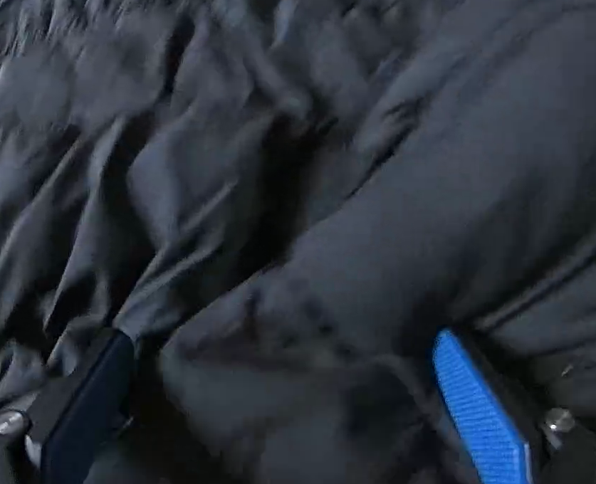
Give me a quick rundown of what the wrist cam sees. Dark, nearly black fabric fills the view, bunched into lots of folds and creases. Two gripper fingers with blue ribbed pads come in from the bottom left and bottom right, the left one in shadow.
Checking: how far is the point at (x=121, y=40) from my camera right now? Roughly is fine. Roughly 177 millimeters.
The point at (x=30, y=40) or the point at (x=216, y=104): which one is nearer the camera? The point at (x=216, y=104).
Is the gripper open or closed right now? It's open, with the two fingers spread apart.
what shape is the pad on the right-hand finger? It's a long, narrow strip that tapers toward the tip.
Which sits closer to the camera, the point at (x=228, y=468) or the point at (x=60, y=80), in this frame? The point at (x=228, y=468).
